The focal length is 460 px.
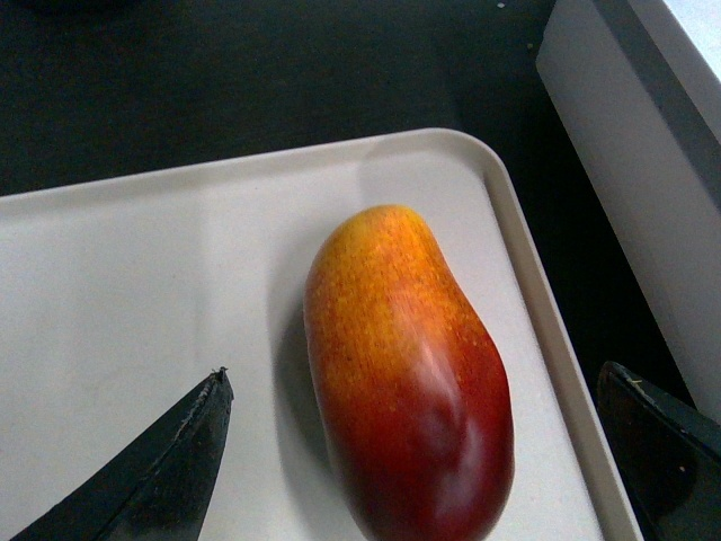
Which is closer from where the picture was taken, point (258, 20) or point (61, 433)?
point (61, 433)

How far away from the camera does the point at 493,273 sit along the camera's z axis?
7.74 inches

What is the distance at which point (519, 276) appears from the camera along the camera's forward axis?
193 millimetres

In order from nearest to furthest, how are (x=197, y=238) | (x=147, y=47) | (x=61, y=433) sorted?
(x=61, y=433) → (x=197, y=238) → (x=147, y=47)

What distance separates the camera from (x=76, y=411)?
0.595ft

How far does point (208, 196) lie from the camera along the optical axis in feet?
0.72

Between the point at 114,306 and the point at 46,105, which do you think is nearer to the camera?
the point at 114,306

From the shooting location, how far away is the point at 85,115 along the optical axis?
0.25m

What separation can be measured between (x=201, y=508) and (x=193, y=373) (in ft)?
0.35

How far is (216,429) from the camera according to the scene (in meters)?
0.09

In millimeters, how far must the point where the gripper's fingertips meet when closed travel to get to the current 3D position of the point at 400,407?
24

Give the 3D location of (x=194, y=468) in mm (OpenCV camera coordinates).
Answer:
(-33, 35, 83)

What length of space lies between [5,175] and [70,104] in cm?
5.4

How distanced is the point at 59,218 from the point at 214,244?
8.1cm

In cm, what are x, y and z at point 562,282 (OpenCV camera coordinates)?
(8.1, 0.1, 19.5)

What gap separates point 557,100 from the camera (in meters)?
0.21

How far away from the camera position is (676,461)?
3.05 inches

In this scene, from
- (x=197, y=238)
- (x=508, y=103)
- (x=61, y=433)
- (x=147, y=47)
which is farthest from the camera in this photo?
(x=147, y=47)

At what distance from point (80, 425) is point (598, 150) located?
0.779ft

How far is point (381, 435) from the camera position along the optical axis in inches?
4.74

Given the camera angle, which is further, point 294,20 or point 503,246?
point 294,20

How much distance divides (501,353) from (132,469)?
0.14 metres

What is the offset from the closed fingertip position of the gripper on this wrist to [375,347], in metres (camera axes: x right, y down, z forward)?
(-0.008, -0.004, 0.028)

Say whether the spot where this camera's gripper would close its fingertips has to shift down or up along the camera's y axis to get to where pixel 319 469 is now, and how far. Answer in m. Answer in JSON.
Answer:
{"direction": "down", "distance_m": 0.047}

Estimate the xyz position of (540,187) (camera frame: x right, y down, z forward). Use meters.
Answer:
(0.080, -0.045, 0.216)

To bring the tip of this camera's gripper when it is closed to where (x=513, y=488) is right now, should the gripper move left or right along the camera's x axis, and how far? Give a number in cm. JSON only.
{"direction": "right", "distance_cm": 4.1}

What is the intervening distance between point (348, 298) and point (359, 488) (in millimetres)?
53
